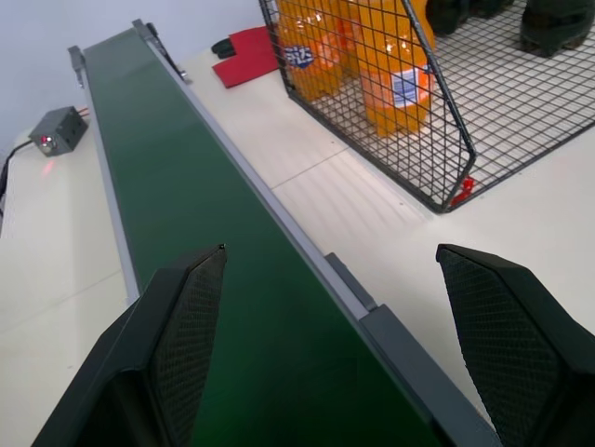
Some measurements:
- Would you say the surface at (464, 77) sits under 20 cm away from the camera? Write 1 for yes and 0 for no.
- 0
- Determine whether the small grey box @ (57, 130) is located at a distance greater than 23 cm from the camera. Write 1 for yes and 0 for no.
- 1
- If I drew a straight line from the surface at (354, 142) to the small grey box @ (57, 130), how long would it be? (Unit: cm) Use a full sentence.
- The direct distance between the surface at (354, 142) and the small grey box @ (57, 130) works out to 41.4 cm.
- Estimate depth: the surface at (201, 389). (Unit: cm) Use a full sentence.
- Seen from the camera, the surface at (201, 389) lies at a depth of 7.9 cm.
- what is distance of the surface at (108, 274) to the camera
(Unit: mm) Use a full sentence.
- Seen from the camera, the surface at (108, 274) lies at a depth of 318 mm.
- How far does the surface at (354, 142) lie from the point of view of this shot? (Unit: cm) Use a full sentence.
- The camera sees the surface at (354, 142) at a depth of 33.9 cm.
